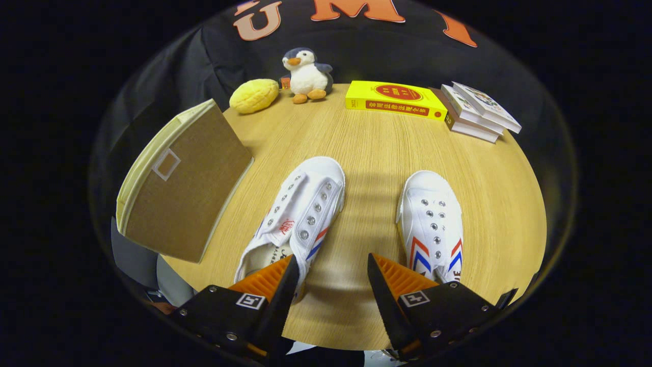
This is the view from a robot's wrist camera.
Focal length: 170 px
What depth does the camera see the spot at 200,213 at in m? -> 0.208 m
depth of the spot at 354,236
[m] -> 0.215 m
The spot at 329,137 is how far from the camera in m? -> 0.335 m
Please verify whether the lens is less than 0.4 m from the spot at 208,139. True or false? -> true
